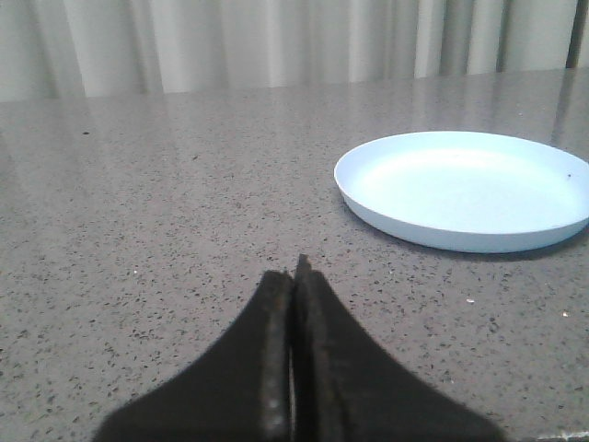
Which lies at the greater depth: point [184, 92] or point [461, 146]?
point [184, 92]
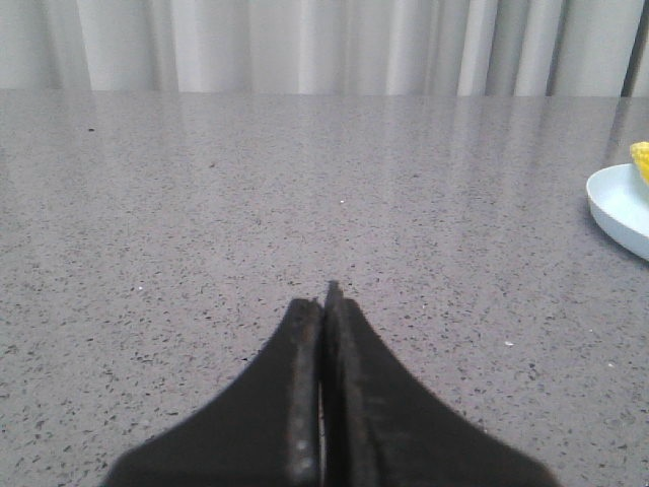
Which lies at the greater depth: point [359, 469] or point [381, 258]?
point [381, 258]
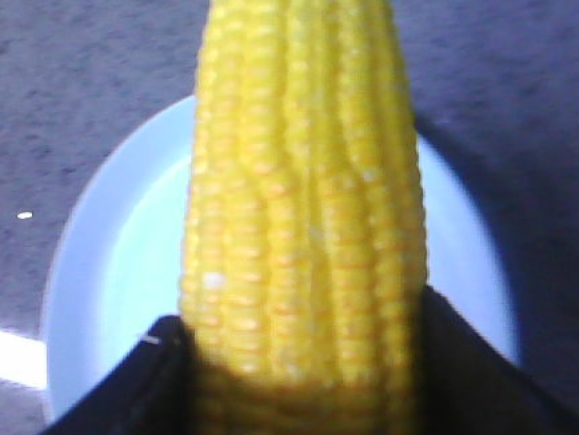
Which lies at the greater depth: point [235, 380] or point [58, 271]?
point [58, 271]
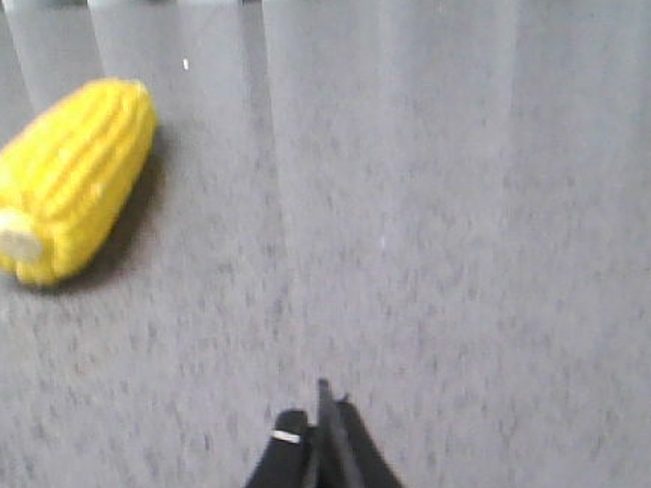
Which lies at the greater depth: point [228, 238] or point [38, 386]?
point [228, 238]
